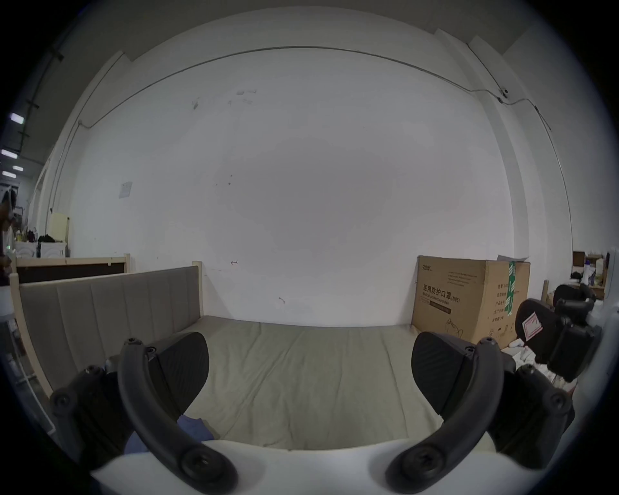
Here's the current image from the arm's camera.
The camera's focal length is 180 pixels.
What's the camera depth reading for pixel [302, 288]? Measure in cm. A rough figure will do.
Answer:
Approximately 116 cm
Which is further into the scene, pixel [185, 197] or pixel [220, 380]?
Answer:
Pixel [185, 197]
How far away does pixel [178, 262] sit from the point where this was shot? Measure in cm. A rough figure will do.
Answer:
Approximately 114 cm
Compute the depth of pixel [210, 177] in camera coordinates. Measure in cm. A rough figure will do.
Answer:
Approximately 116 cm
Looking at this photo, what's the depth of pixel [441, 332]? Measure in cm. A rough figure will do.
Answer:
Approximately 79 cm
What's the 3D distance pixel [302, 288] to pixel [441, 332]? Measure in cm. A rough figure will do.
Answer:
Approximately 89 cm
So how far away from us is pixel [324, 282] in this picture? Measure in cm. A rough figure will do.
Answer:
Approximately 116 cm
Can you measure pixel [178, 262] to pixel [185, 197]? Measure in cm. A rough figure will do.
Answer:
Approximately 49 cm
